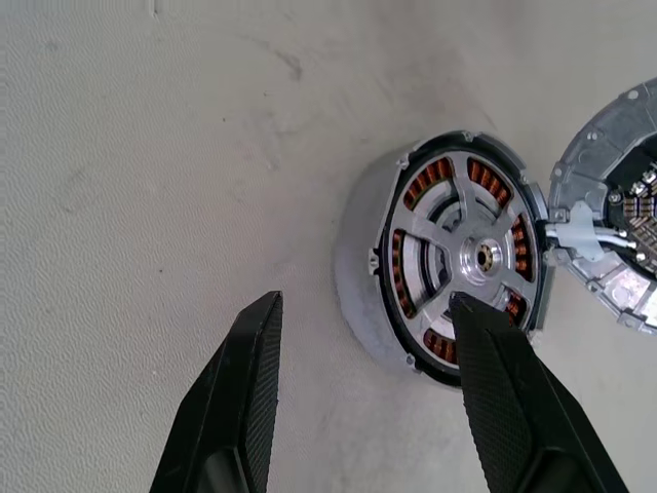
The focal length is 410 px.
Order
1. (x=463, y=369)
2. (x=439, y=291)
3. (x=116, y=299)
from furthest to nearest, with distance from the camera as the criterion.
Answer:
1. (x=439, y=291)
2. (x=116, y=299)
3. (x=463, y=369)

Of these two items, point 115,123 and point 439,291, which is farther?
point 439,291

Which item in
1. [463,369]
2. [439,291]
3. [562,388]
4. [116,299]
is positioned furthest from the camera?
[439,291]

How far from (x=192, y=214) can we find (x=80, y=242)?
0.031 m

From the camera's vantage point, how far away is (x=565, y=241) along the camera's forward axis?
147 millimetres

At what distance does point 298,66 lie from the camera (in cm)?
14.4

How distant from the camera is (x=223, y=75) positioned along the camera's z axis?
13.1 cm

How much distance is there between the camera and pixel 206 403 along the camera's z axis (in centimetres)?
6.6

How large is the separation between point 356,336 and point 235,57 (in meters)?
0.104

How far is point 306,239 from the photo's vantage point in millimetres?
141

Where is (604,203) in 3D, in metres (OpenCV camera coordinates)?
(0.093, -0.013, 0.134)

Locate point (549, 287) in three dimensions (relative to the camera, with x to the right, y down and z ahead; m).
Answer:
(0.089, 0.017, 0.159)

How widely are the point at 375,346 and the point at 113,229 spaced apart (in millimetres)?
92

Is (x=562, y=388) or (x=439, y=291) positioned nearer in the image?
(x=562, y=388)

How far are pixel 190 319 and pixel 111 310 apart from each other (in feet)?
0.071

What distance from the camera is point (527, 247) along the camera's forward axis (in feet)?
0.516

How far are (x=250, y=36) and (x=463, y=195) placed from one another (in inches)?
3.64

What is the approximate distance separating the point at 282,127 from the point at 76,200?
6.7cm

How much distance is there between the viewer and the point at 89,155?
0.370 feet

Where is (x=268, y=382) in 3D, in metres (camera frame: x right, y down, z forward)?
(-0.011, 0.027, 0.080)

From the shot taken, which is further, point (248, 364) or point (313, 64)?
point (313, 64)

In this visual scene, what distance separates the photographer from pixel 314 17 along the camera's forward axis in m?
0.148

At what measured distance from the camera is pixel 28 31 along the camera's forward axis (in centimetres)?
10.8
